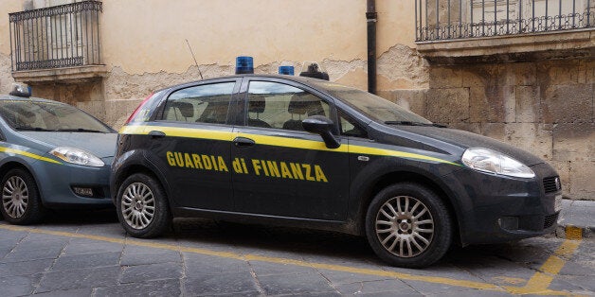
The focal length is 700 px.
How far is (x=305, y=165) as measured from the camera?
5738 millimetres

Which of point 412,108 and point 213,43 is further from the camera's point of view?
point 213,43

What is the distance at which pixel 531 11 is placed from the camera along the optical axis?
29.0ft

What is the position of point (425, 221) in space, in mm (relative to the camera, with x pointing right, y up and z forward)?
(963, -551, 5277)

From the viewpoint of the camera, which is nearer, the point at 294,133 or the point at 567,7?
the point at 294,133

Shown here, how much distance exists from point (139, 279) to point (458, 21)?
5935 millimetres

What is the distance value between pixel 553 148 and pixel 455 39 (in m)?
1.85

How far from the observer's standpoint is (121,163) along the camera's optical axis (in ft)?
22.1

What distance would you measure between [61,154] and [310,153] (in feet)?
10.4

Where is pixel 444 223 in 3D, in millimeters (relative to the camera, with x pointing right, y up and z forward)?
(1093, -559, 5219)

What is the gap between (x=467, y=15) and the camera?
9312 mm

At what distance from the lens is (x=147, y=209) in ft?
21.7

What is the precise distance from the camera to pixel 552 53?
859 cm

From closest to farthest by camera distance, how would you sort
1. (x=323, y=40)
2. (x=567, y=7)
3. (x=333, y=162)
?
(x=333, y=162)
(x=567, y=7)
(x=323, y=40)

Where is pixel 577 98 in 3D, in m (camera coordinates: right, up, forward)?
(3.45, 0.61, 8.67)

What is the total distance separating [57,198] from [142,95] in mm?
5214

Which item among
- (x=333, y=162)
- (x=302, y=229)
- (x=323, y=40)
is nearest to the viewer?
(x=333, y=162)

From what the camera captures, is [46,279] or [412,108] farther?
[412,108]

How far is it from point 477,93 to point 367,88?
1620 millimetres

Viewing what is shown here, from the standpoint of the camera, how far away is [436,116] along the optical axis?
31.6ft

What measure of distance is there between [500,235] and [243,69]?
2936 mm

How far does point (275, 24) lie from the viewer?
1102 centimetres

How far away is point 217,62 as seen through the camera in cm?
1160
